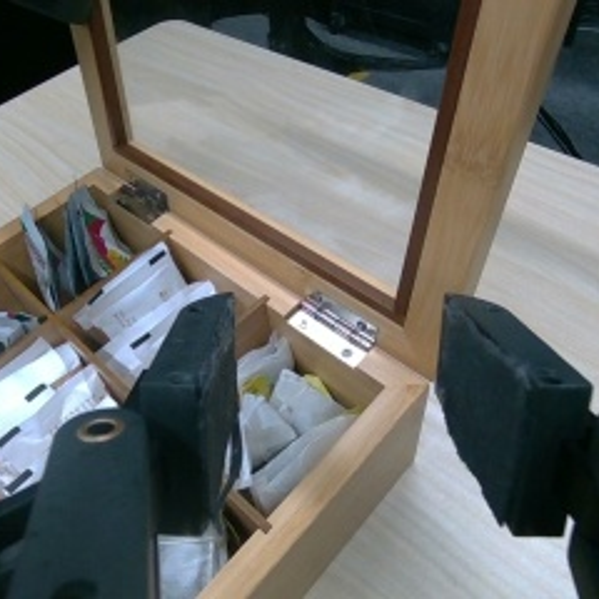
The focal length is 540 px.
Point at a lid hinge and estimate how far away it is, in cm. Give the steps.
Position in the image: (338, 330)
Edges: (301, 305), (367, 349)
Span in pixels = sqrt((367 - 301)^2 + (349 - 305)^2) = 79 px
Actual span: about 3.6 cm
Depth = focal length * actual span / span in pixels = 540 * 3.6 / 79 = 24.6 cm
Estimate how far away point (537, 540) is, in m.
0.238
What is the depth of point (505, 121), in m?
0.154
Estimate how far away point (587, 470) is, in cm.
6.9
